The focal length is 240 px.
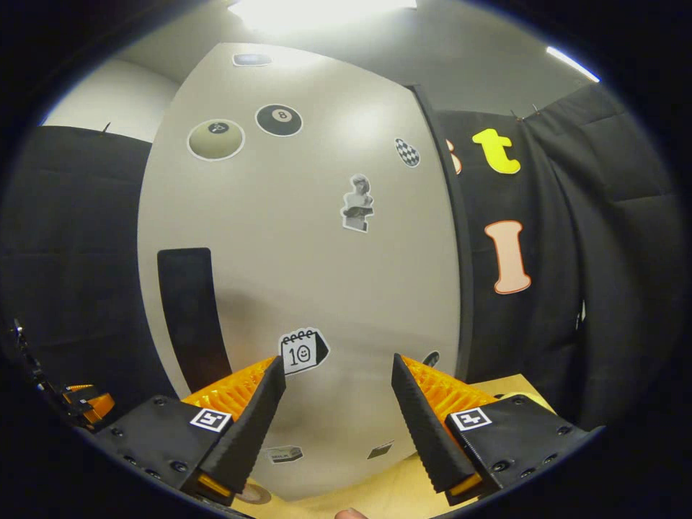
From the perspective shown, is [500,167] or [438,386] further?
[500,167]

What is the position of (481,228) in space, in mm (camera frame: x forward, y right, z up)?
(707, 478, 127)

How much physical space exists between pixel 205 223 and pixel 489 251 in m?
0.816

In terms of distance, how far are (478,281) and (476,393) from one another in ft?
2.356

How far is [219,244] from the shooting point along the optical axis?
13.1 centimetres

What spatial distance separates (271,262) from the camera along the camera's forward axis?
15.2 cm

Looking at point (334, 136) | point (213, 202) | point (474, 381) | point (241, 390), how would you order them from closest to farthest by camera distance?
point (241, 390) < point (213, 202) < point (334, 136) < point (474, 381)

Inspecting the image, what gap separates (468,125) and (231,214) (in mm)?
1103

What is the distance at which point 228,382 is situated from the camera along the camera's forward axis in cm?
9.7

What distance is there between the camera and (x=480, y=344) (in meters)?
0.664

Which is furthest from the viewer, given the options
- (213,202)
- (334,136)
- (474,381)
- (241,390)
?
(474,381)

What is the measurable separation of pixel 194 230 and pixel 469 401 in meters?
0.187

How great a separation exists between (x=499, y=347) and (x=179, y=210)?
0.940 m

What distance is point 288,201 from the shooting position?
162 millimetres

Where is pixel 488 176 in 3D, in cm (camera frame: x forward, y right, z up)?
(72.2, 55.5, 37.0)

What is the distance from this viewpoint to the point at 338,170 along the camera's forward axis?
190 mm

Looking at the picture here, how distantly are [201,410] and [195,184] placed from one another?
0.145 m

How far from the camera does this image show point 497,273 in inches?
26.72

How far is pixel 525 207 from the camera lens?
0.673m

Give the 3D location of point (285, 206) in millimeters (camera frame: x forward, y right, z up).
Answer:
(160, -44, 44)

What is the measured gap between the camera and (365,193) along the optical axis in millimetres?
207

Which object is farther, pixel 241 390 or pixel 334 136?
pixel 334 136

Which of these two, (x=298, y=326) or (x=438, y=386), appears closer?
(x=438, y=386)
